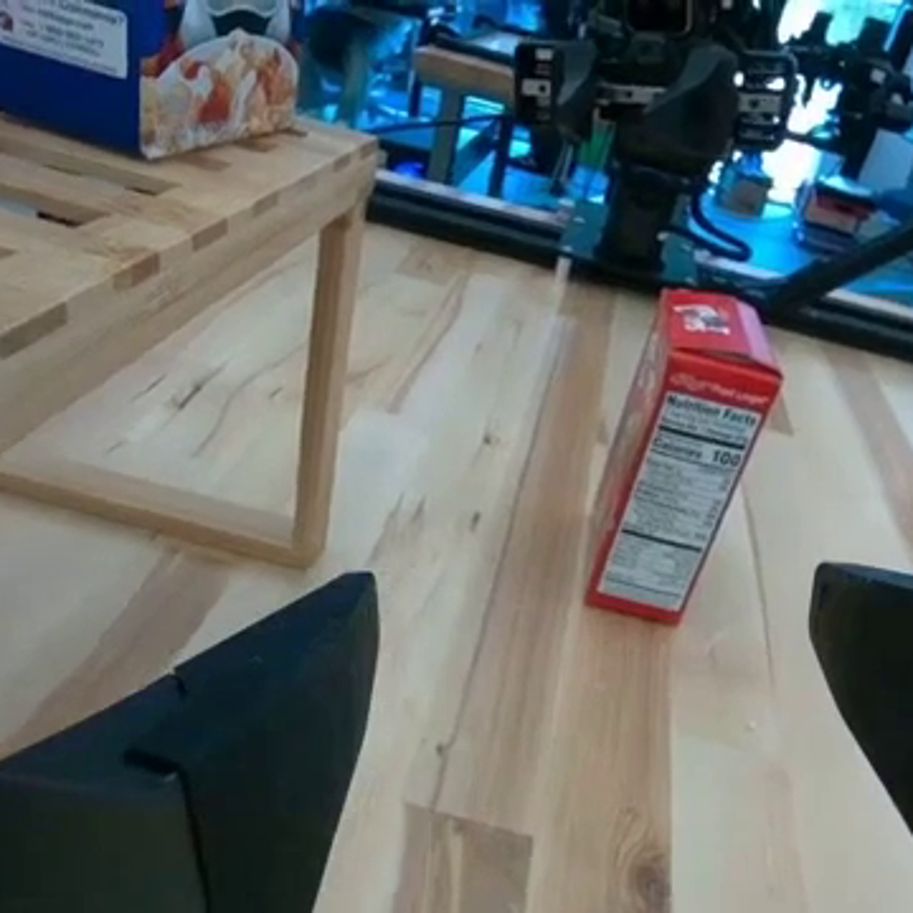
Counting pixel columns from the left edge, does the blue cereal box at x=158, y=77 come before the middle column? yes
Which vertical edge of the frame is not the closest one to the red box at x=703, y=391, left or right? left
